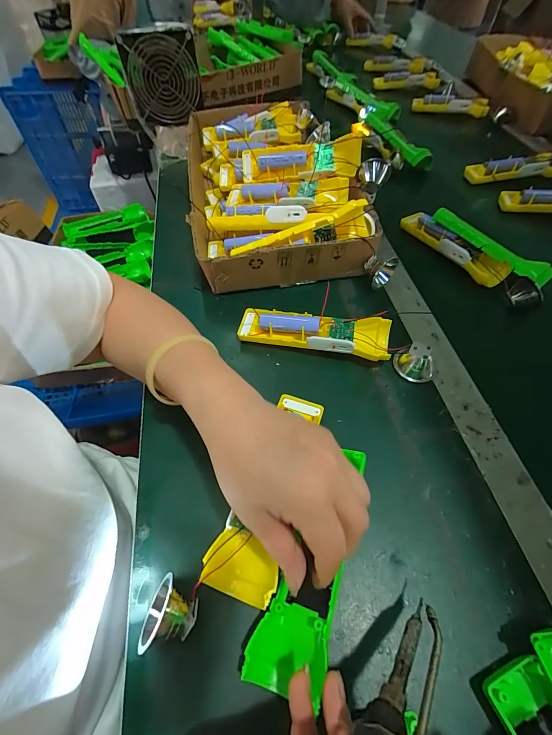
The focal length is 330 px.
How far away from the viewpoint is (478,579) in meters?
0.244

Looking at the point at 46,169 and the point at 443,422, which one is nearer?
the point at 443,422

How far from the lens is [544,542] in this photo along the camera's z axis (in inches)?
10.11

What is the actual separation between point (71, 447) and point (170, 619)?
131 mm

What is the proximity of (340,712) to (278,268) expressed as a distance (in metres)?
0.371

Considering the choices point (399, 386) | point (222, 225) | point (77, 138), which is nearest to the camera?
point (399, 386)

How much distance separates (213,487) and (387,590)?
0.510ft

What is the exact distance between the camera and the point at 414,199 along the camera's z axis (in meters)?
0.639

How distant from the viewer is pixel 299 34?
104.4cm

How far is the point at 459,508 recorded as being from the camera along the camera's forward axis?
10.69 inches

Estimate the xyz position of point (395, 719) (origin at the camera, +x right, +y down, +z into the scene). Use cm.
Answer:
(5.7, 16.8, 15.5)

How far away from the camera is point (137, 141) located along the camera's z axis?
87.7 cm

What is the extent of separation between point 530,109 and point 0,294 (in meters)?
0.955

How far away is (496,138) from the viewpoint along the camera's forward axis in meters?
0.728

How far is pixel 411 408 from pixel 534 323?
245 millimetres

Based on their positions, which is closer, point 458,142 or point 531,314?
point 531,314

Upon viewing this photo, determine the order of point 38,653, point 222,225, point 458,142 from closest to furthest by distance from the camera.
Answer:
point 38,653 → point 222,225 → point 458,142

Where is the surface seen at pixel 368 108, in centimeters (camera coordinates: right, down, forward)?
(19.7, -55.1, 69.2)

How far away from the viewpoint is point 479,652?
220mm

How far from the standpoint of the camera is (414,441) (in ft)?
1.002

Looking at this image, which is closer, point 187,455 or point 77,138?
point 187,455

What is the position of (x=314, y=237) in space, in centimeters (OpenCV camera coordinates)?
(4.4, -15.1, 37.6)

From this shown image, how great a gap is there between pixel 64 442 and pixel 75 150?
191.3 centimetres
